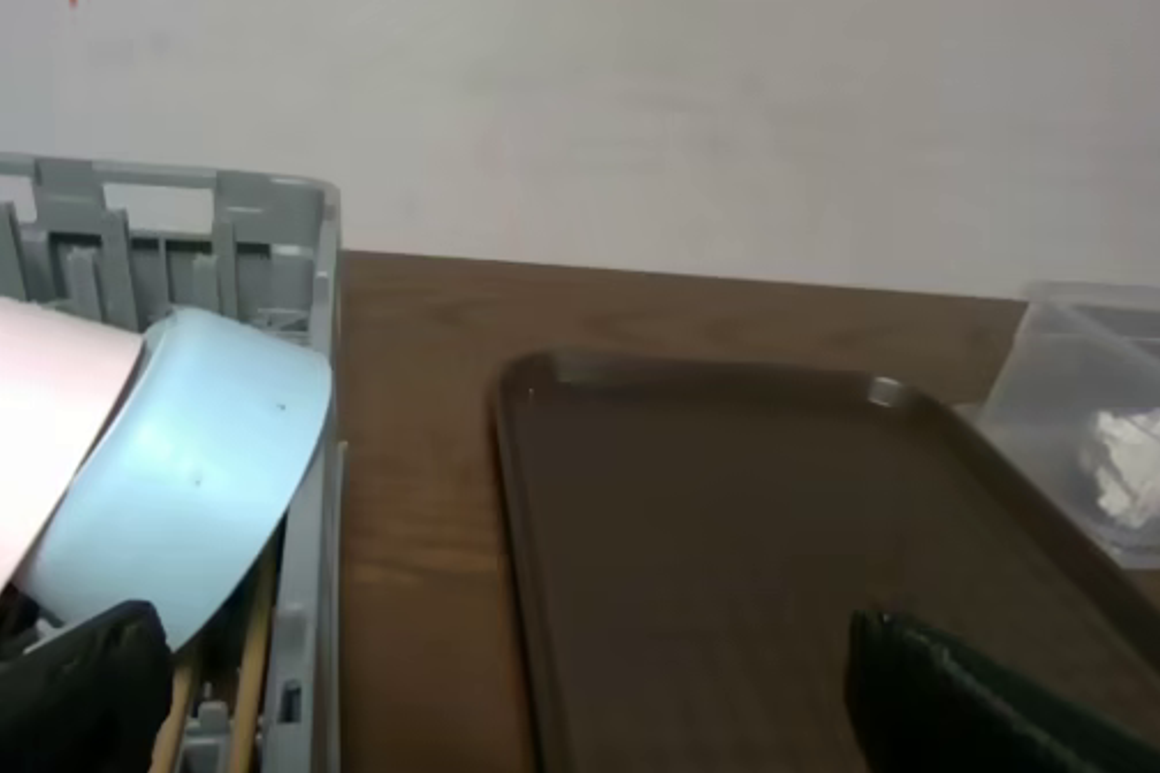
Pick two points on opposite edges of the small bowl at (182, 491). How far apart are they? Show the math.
Actual size: about 5.0 cm
Edge pixels: (101, 439), (273, 532)
Size in the image = sqrt((273 - 101)^2 + (532 - 439)^2) = 196 px
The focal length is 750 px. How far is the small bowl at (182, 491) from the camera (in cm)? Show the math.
Depth = focal length * actual size / size in the image = 750 * 5.0 / 196 = 19.1 cm
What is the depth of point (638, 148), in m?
0.58
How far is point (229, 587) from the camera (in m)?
0.20
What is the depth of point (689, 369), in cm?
47.9
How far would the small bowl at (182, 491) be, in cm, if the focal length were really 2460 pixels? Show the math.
Depth = focal length * actual size / size in the image = 2460 * 5.0 / 196 = 62.8 cm
